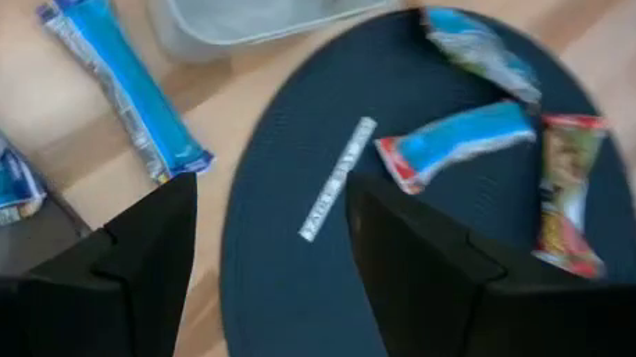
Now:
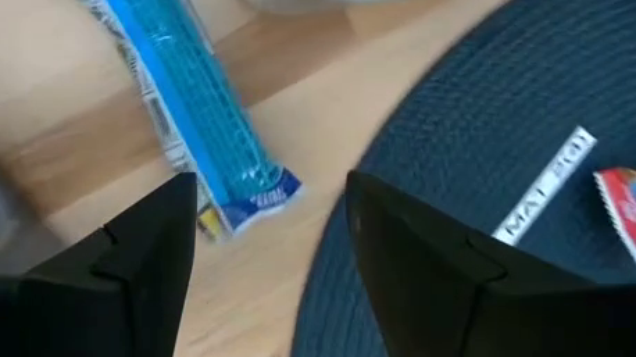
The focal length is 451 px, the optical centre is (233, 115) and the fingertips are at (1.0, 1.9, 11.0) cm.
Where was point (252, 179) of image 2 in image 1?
[186, 155]
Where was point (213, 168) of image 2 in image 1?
[165, 147]
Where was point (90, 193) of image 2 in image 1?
[87, 176]
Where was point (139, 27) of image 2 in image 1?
[117, 72]
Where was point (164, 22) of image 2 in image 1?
[131, 69]
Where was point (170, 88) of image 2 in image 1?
[138, 103]
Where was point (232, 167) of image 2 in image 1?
[175, 147]
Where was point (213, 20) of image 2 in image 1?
[154, 68]
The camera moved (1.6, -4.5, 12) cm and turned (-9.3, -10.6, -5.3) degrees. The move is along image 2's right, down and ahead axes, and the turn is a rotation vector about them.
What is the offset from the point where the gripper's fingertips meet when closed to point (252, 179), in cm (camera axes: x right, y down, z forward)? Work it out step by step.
In image 1: (186, 155)
Lens distortion: small
With the camera's turn undone = (186, 155) rotated by (9.3, 10.6, 5.3) degrees = (270, 81)
Disparity in y = 81 - 179 = -98 px
Pixels from centre = 81 - 115 = -34 px
Depth = (focal length × move down - pixels from centre × move ahead) / disparity = (451 × (-4.5) - (-34) × 12) / (-98) = (-2029.5 - (-408)) / (-98) = -1621.5 / (-98) = 16.5 cm
Right of the camera = (x - centre x) × depth / focal length = (252 - 233) × 16.5 / 451 = 0.7 cm
Down from the camera = (y - centre y) × depth / focal length = (179 - 115) × 16.5 / 451 = 2.3 cm
From the fingertips = (right, down, depth) - fingertips = (0.7, 2.3, 16.5) - (1.0, 1.9, 11.0) = (-0.3, 0.4, 5.5) cm
Is that point where the fingertips would close? no
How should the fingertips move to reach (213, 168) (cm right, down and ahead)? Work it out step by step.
In image 1: (165, 147)
Lens distortion: small
With the camera's turn undone = (165, 147) rotated by (9.3, 10.6, 5.3) degrees = (250, 71)
Disparity in y = 71 - 168 = -97 px
Pixels from centre = 71 - 115 = -44 px
Depth = (focal length × move down - pixels from centre × move ahead) / disparity = (451 × (-4.5) - (-44) × 12) / (-97) = (-2029.5 - (-528)) / (-97) = -1501.5 / (-97) = 15.5 cm
Right of the camera = (x - centre x) × depth / focal length = (213 - 233) × 15.5 / 451 = -0.7 cm
Down from the camera = (y - centre y) × depth / focal length = (168 - 115) × 15.5 / 451 = 1.8 cm
From the fingertips = (right, down, depth) - fingertips = (-0.7, 1.8, 15.5) - (1.0, 1.9, 11.0) = (-1.7, -0.1, 4.5) cm
Is that point where the fingertips would close? no
